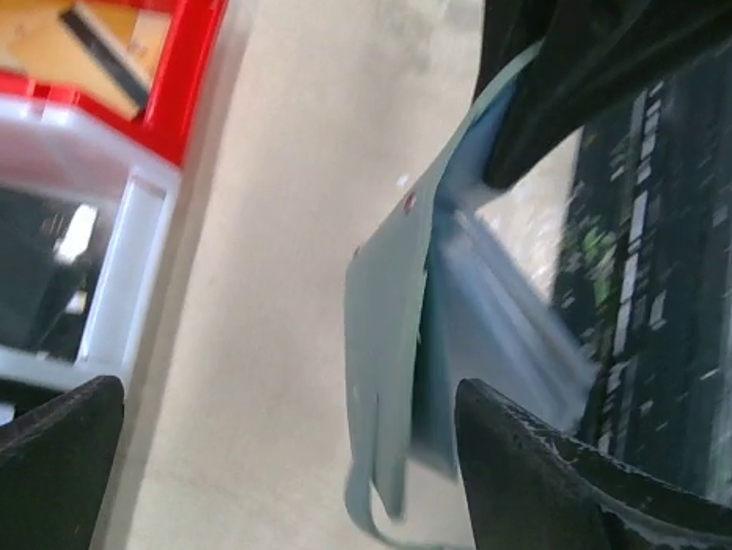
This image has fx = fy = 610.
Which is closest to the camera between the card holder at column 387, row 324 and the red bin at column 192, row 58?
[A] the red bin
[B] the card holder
B
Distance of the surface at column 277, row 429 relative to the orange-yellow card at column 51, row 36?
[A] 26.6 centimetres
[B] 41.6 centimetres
A
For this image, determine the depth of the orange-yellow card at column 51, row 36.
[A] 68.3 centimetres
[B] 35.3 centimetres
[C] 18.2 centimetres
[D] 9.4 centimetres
B
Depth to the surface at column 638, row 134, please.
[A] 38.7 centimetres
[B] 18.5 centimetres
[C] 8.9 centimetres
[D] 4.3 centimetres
A
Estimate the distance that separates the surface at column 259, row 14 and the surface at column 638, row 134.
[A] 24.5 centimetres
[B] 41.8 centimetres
A
